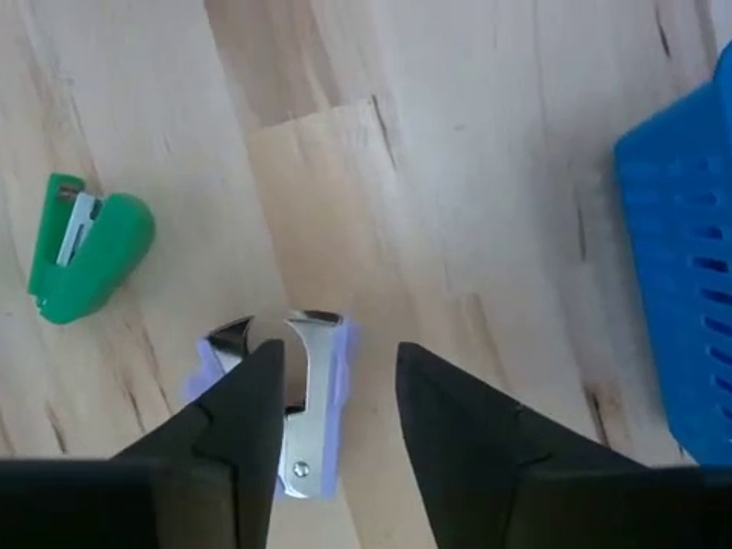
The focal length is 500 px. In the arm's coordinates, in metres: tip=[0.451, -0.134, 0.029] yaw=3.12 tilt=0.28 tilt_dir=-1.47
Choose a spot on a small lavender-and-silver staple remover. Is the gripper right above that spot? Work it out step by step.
Small lavender-and-silver staple remover: at (302, 400)
Going straight down, the gripper lands at: (337, 336)
Offset right in the image ≈ -0.010 m
Offset up in the image ≈ -0.020 m
Image right, in the arm's axes = (cos(yaw), sin(yaw)) = (cos(3.12), sin(3.12)) = (-1.000, 0.022)
Image up, in the arm's axes = (-sin(yaw), cos(yaw)) = (-0.022, -1.000)
Move = offset right * image right + offset up * image up = -0.010 * (-1.000, 0.022) + (-0.020) * (-0.022, -1.000) = (0.010, 0.020) m
Goal = tip + move = (0.451, -0.134) + (0.010, 0.020) = (0.461, -0.114) m
Length of the move = sqrt(0.010^2 + 0.020^2) = 0.022 m
Lined up (within 0.02 m)? 0.022 >= 0.02, so no
